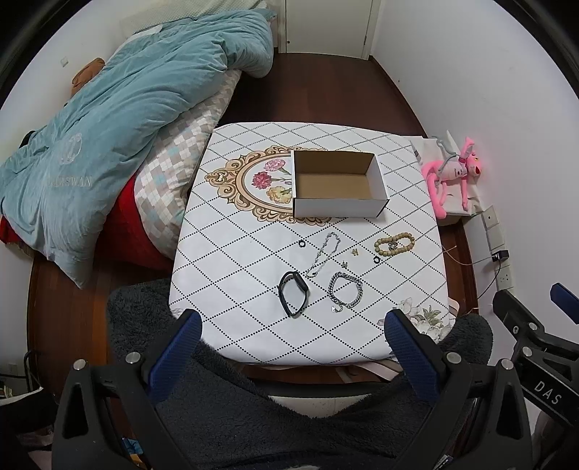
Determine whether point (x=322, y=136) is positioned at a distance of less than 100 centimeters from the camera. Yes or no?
yes

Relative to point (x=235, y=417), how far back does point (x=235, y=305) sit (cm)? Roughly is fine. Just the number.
13

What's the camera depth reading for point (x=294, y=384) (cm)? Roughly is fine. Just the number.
37

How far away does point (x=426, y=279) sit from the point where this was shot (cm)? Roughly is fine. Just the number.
40

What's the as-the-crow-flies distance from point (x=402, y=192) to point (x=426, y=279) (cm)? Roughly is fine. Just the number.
21

